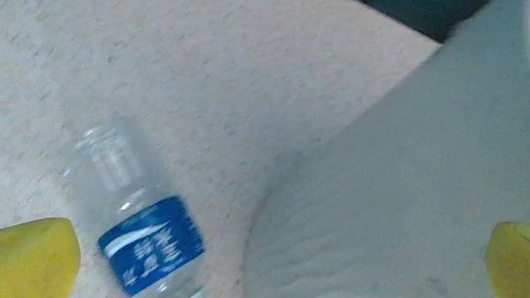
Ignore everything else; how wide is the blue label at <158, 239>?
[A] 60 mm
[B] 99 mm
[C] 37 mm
A

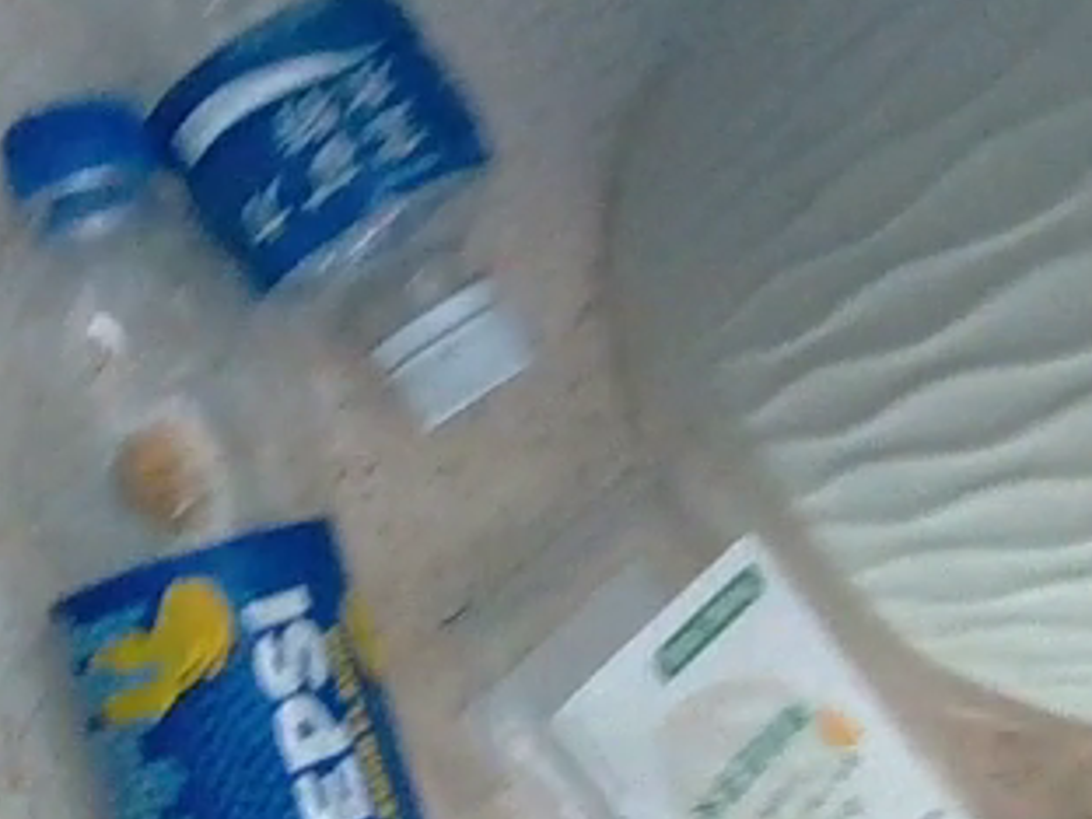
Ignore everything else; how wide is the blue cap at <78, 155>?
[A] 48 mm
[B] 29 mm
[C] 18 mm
B

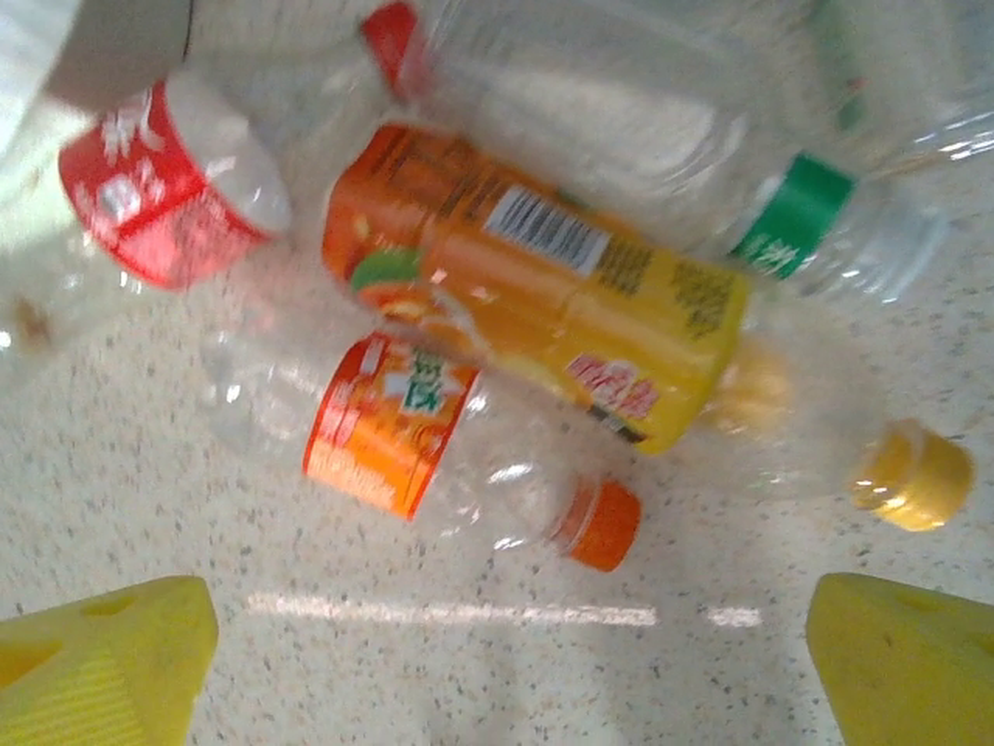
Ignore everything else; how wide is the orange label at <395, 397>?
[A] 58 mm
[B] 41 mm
B

